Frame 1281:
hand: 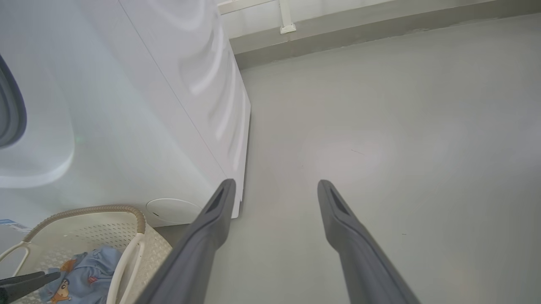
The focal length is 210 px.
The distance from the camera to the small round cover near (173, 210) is 16.3 inches.
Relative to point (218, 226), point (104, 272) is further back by 12.5 inches.
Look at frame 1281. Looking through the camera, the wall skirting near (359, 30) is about 33.7 inches away.
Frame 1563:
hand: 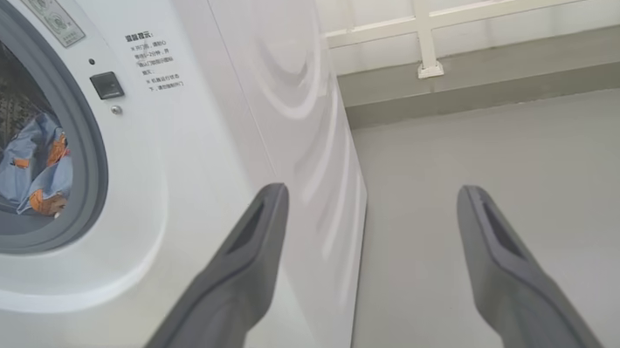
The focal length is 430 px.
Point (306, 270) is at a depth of 19.6 inches.
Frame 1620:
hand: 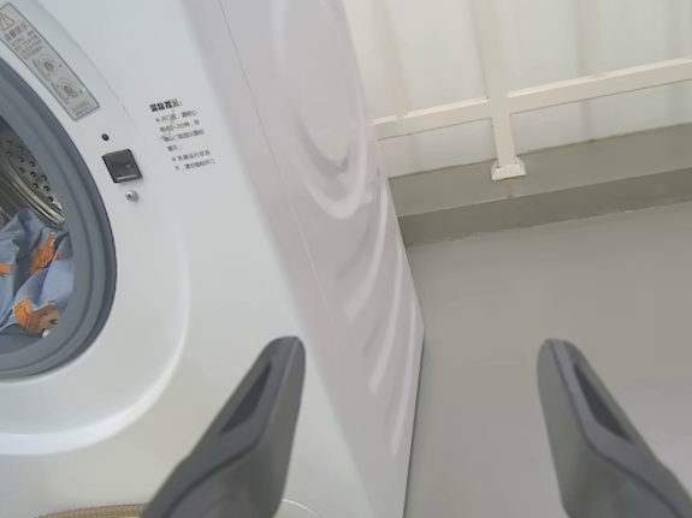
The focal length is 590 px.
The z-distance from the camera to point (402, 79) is 53.0 inches.
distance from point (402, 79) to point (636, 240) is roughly 24.4 inches
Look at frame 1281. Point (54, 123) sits 10.5 inches from the camera.
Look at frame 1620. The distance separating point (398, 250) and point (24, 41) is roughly 21.6 inches.
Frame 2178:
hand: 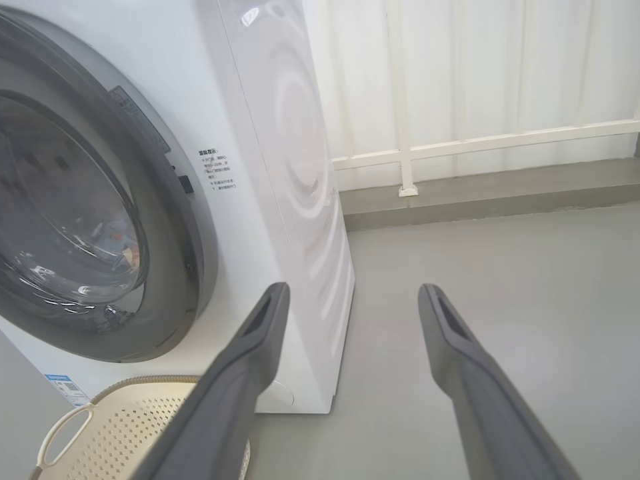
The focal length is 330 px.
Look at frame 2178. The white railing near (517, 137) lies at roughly 45.4 inches from the camera.
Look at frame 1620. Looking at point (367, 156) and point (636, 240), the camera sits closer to point (367, 156).
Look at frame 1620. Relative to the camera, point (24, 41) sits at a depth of 16.4 inches.
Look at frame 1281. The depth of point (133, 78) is 8.4 inches.
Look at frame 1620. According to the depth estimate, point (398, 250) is 34.1 inches from the camera.
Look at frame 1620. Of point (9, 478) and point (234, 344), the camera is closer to point (234, 344).
